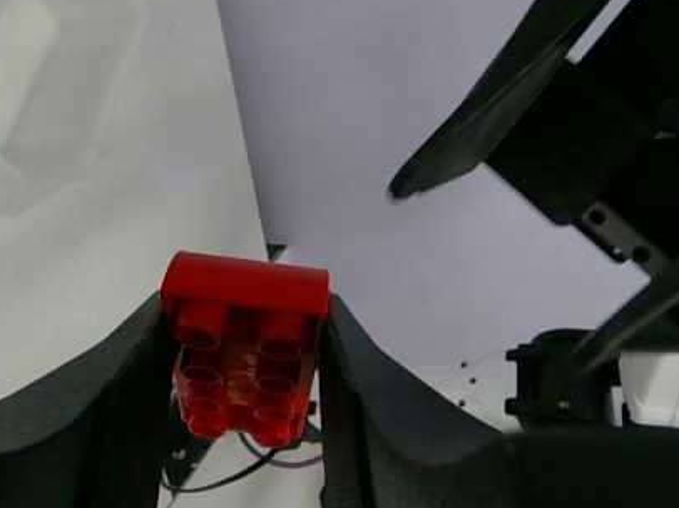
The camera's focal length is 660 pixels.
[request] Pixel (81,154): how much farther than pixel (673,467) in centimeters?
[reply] 38.5
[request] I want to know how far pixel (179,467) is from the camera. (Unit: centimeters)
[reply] 65.8
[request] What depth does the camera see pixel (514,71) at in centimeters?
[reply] 20.7
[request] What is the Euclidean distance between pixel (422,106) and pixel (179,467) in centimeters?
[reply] 49.2
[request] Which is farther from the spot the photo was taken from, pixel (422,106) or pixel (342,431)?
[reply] pixel (422,106)
